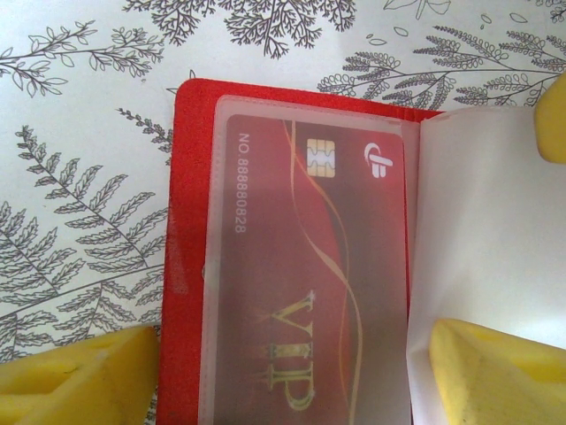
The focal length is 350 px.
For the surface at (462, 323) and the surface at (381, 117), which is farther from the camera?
The surface at (381, 117)

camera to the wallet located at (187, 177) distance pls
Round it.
4 inches

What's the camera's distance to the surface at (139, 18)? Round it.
4 inches

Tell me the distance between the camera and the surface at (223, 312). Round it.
3 inches

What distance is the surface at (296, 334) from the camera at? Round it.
4 inches

